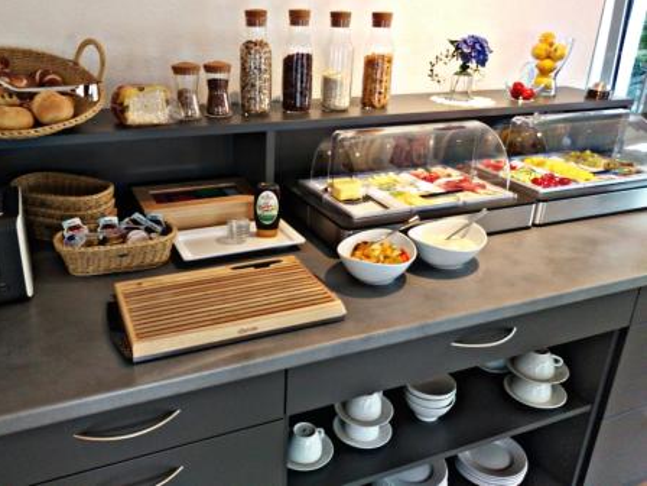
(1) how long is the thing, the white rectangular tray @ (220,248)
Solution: Physically, the white rectangular tray @ (220,248) is about 1.0 ft in length.
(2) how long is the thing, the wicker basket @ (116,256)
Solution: Physically, the wicker basket @ (116,256) is about 0.8 ft in length.
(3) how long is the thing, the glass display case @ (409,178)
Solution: Physically, the glass display case @ (409,178) is about 1.8 ft in length.
